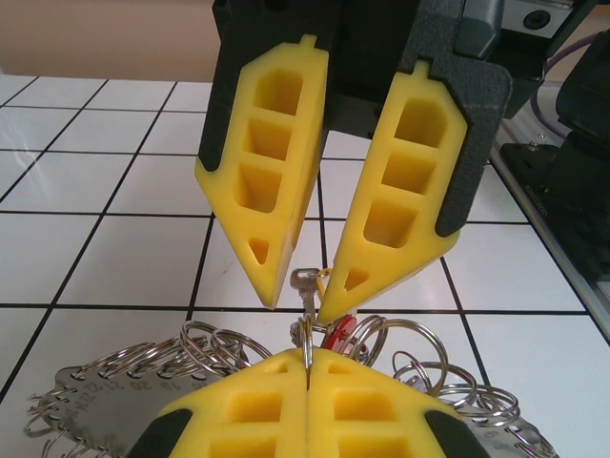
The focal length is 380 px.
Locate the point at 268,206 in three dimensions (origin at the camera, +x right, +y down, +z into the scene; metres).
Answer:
(-0.010, -0.007, 0.104)

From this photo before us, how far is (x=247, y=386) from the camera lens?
73 millimetres

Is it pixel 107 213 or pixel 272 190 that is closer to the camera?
pixel 272 190

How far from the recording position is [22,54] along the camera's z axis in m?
0.581

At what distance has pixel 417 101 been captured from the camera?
0.087 m

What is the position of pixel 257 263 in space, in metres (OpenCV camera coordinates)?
(-0.011, 0.008, 0.092)

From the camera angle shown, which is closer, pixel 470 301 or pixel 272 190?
pixel 272 190

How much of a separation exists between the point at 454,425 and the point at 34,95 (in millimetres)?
626

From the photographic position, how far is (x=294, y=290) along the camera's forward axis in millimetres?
289

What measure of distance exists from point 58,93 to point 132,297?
1.285ft

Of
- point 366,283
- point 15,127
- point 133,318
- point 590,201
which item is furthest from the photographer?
point 15,127

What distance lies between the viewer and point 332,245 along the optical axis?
32.6cm

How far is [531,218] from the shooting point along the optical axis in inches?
14.24

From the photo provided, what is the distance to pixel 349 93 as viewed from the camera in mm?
126

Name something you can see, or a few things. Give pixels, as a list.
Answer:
- keyring (214, 342)

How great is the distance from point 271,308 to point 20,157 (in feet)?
1.427

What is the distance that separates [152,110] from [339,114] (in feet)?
1.392

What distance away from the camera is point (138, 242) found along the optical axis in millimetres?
319
